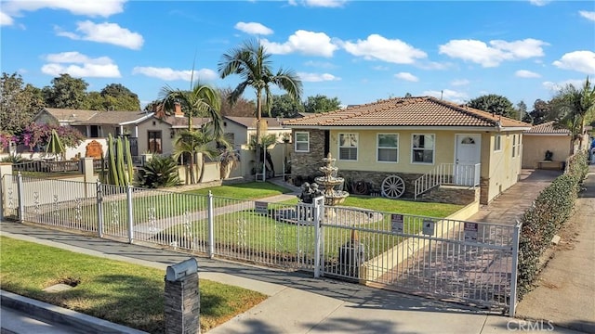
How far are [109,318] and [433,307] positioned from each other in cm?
475

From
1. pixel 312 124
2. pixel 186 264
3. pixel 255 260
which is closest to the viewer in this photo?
pixel 186 264

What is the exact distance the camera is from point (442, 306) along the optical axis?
21.9 ft

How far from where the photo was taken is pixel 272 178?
2533cm

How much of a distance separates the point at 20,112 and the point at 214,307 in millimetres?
34062

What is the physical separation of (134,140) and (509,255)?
3278 cm

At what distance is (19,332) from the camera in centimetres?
615

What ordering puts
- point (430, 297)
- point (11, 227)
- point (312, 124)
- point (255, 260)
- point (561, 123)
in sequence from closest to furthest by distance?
point (430, 297), point (255, 260), point (11, 227), point (312, 124), point (561, 123)

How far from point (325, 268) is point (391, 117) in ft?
43.1

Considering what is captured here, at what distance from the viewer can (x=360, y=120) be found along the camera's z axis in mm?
20688

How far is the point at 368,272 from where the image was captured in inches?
307

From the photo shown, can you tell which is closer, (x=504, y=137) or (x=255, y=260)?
(x=255, y=260)

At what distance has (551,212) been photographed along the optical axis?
898 centimetres

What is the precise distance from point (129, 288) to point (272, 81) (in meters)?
18.5

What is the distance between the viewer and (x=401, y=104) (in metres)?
22.5

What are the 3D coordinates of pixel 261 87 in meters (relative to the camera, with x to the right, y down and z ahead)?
(-1.98, -4.40, 24.17)

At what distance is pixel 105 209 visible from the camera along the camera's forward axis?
1133cm

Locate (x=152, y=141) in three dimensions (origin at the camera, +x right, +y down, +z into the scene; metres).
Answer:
(-10.86, -1.92, 32.78)

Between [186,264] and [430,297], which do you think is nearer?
[186,264]

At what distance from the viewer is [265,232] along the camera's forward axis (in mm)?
9391

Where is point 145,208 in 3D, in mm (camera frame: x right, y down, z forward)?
(-3754, 1022, 10781)

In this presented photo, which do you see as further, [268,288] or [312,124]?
[312,124]

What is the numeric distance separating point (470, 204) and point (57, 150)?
64.9 ft
